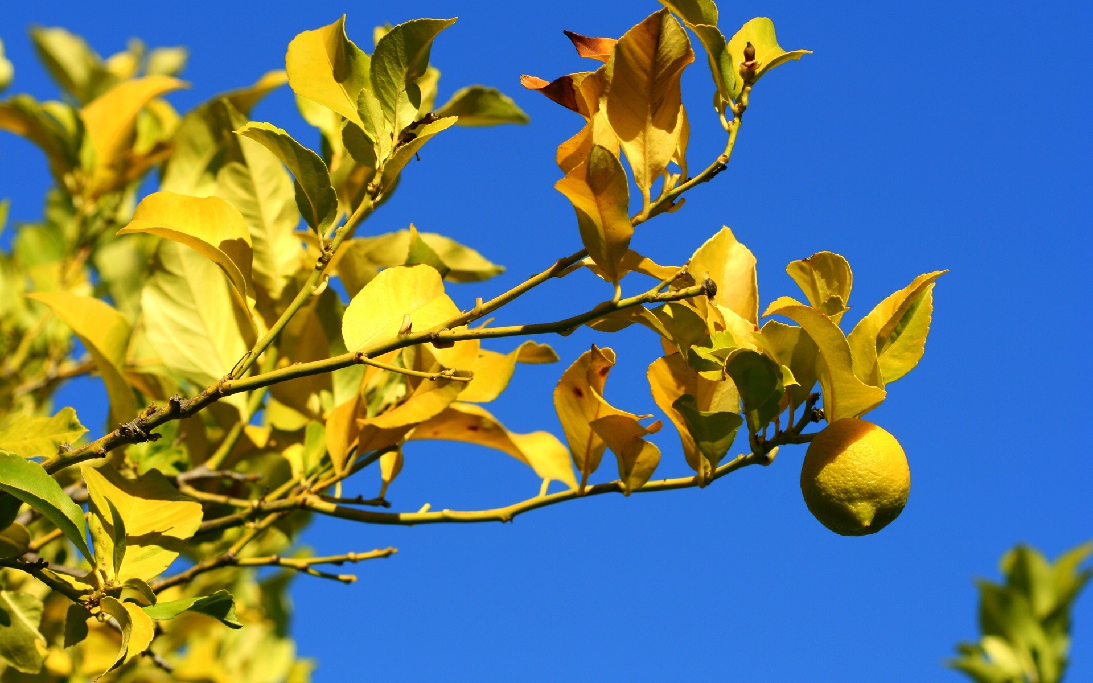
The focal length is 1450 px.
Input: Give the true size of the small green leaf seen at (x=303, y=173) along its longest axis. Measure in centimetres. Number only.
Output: 7.4
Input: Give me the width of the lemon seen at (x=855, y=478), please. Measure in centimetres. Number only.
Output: 6.2
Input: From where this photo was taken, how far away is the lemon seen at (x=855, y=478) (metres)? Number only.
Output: 0.811
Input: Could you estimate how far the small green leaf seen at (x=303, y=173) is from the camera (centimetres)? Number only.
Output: 83.7
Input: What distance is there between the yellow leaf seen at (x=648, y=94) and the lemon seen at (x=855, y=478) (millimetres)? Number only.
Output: 246
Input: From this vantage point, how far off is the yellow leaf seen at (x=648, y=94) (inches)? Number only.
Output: 32.6
